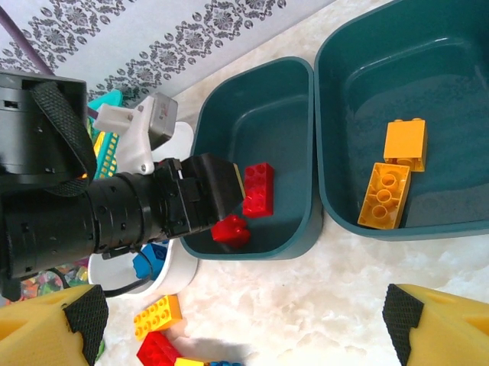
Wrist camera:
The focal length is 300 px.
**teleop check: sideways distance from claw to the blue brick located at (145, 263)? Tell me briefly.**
Should be 0.133 m left.

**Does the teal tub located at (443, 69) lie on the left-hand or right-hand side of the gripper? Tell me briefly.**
Pretty sure it's right.

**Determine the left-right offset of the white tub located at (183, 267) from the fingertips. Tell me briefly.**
Looks like 0.073 m left.

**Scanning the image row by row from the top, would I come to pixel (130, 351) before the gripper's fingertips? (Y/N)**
N.

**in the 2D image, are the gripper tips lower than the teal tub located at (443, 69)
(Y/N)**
Y.

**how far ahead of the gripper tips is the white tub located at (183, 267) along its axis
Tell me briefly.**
The white tub located at (183, 267) is 0.215 m ahead.

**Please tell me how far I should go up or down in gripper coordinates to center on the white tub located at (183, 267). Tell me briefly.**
Move the gripper 0.173 m down.

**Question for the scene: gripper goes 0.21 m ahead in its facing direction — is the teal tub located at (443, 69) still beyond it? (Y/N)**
Y

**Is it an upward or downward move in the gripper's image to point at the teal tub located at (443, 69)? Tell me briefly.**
In the picture, up.

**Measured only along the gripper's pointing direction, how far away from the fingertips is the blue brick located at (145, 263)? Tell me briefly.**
0.250 m from the fingertips.

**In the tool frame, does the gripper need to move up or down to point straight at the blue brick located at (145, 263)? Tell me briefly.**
It's down in the gripper's frame.

